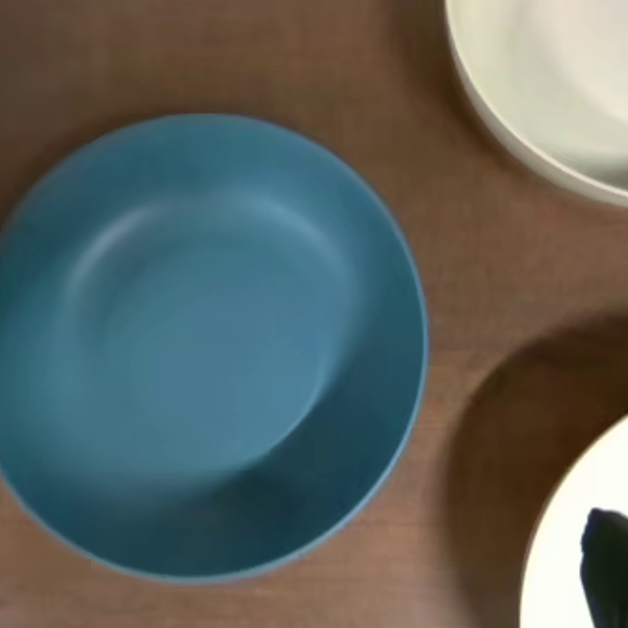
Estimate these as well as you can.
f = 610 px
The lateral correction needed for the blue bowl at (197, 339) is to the left.
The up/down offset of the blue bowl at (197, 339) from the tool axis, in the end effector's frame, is 0.062 m down.
